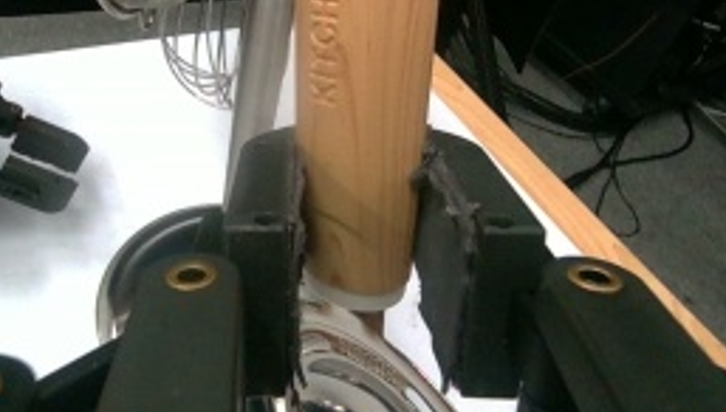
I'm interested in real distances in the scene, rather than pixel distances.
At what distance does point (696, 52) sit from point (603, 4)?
31.9 centimetres

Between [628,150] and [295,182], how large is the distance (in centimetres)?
173.1

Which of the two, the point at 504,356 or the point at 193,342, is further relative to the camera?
the point at 504,356

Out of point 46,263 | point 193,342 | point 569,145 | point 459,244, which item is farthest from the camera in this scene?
point 569,145

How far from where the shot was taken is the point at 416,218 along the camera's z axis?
10.2 centimetres

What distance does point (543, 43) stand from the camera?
5.732 ft

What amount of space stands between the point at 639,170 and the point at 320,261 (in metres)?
1.676

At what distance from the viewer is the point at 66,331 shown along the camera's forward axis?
0.326 metres

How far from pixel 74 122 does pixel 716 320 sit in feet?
4.374

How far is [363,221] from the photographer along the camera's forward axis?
3.80 inches

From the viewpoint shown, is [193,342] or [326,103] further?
[326,103]

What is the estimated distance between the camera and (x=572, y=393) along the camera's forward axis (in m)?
0.065

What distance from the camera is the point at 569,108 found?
5.599 ft

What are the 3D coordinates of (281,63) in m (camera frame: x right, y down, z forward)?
(-0.031, -0.054, 0.229)

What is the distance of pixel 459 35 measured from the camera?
164.2cm

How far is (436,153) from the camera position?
0.324 feet

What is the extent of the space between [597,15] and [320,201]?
5.375 feet

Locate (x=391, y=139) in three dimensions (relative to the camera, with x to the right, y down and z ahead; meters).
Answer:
(0.004, -0.010, 0.092)

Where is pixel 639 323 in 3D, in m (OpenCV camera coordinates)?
(0.028, 0.012, 0.068)

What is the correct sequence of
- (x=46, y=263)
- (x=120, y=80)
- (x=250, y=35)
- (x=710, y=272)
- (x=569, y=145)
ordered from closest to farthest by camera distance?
(x=250, y=35) < (x=46, y=263) < (x=120, y=80) < (x=710, y=272) < (x=569, y=145)

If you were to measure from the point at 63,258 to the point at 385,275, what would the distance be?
312 mm

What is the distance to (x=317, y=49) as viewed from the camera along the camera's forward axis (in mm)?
87

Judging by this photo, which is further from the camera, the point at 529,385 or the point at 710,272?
the point at 710,272
